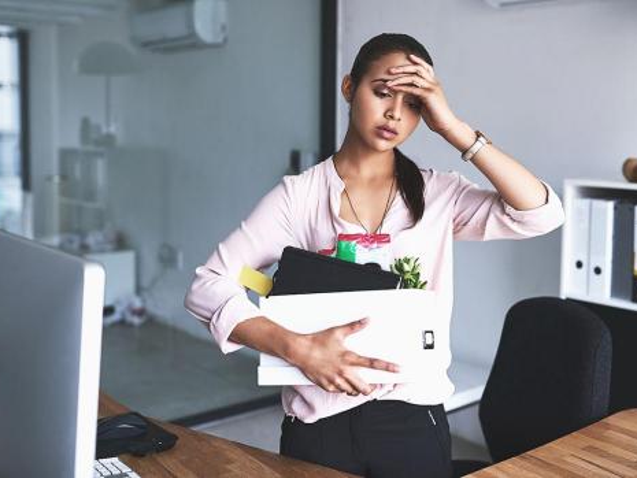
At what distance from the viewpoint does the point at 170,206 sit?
3801 mm

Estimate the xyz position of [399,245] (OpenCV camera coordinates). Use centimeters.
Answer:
(16, 1, 171)

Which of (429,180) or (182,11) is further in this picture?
(182,11)

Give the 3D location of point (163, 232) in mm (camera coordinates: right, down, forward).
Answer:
(-668, -30, 3797)

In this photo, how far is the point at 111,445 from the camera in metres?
1.68

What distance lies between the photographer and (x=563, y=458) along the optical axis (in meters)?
1.63

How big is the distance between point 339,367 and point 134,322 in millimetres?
2447

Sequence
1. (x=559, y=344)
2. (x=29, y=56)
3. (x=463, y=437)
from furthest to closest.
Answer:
(x=463, y=437) → (x=29, y=56) → (x=559, y=344)

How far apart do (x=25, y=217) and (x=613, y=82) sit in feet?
7.41

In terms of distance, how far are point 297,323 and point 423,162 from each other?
253 centimetres

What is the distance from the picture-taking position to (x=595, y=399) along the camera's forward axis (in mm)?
1937

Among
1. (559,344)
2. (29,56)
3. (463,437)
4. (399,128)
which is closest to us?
(399,128)

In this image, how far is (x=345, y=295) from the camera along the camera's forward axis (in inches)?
57.8

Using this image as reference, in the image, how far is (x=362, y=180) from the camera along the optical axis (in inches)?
69.9

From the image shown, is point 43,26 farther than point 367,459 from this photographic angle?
Yes

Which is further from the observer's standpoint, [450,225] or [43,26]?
[43,26]

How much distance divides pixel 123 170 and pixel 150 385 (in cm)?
95

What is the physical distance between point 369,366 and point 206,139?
2556 millimetres

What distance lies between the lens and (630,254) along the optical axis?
2.81 m

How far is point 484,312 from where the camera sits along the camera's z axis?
372 centimetres

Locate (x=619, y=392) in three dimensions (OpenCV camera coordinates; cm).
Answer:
(98, 50, 283)

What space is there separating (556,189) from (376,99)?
1.89 metres

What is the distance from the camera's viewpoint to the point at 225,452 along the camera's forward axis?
1682 mm
